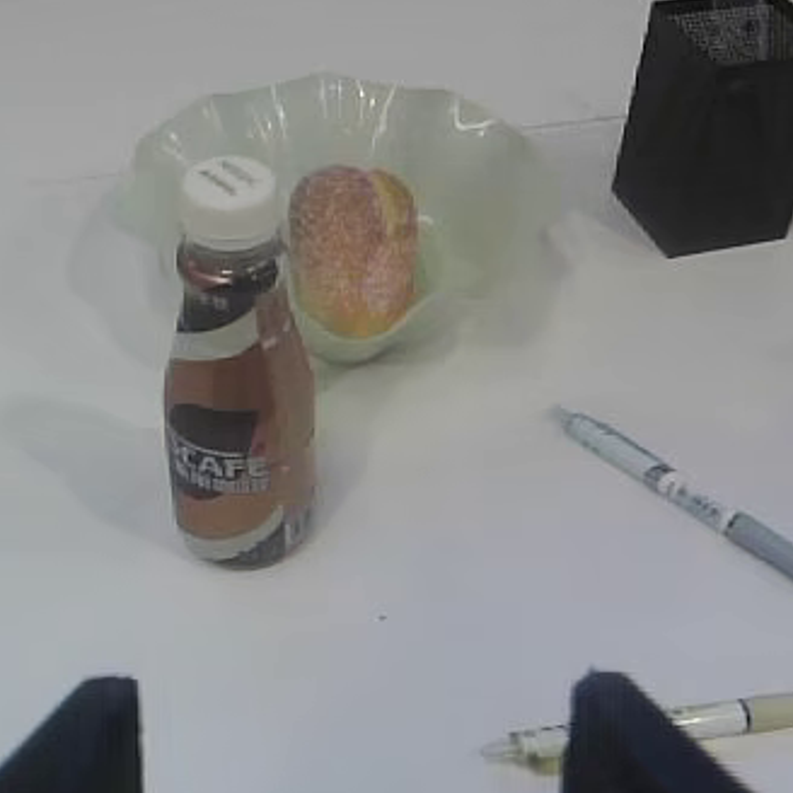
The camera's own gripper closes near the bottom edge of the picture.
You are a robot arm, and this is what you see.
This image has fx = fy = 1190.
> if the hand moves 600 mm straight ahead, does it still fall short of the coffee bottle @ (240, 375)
No.
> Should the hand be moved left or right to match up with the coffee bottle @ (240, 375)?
Confirmed: left.
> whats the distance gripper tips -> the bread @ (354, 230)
Distance is 44.6 cm.
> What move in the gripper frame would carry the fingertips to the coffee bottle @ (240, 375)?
Go 3.6 cm to the left, 5.2 cm down and 29.1 cm forward.
